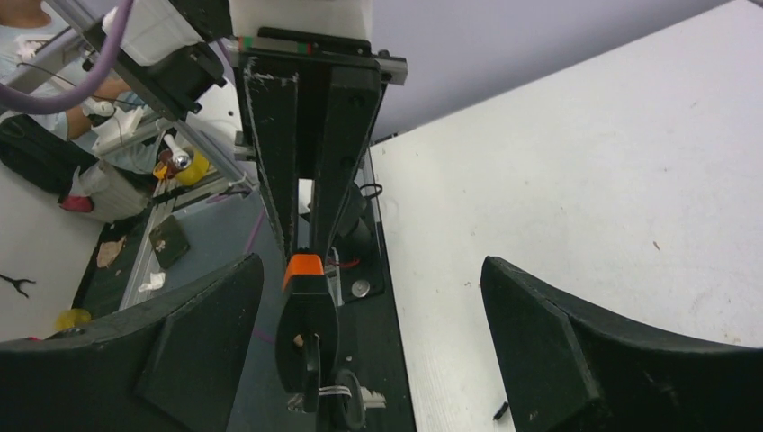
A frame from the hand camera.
gripper to the black-headed key located at column 311, row 373: go left or go right? Tell me briefly. It's left for the black-headed key located at column 311, row 373.
